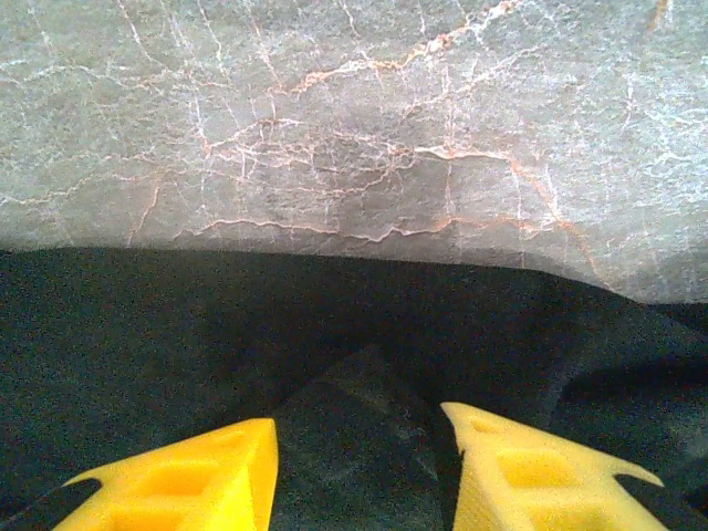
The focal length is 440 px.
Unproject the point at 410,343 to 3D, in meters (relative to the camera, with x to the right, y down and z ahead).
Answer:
(0.017, 0.021, 0.117)

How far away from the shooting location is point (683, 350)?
11.1 cm

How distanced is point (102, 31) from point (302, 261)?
0.076m

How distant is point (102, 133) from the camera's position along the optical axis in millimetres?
114

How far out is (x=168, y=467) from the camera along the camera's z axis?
0.070 metres

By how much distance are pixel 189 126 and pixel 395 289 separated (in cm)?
6.9

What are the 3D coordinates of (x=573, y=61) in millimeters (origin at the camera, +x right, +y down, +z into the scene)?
(55, -50, 105)

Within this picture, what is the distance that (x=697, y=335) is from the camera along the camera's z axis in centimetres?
11.2

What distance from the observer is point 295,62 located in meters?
0.108

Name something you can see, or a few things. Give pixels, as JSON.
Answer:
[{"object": "black t-shirt", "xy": [354, 410]}]

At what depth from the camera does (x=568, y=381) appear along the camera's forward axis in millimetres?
114

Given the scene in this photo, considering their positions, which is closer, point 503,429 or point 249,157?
point 503,429

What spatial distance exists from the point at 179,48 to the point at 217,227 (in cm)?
4.6

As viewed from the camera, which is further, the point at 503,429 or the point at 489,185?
the point at 489,185

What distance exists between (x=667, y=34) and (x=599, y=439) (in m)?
0.102

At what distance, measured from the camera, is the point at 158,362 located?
0.393ft

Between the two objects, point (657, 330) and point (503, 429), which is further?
point (657, 330)

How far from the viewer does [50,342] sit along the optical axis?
119 mm
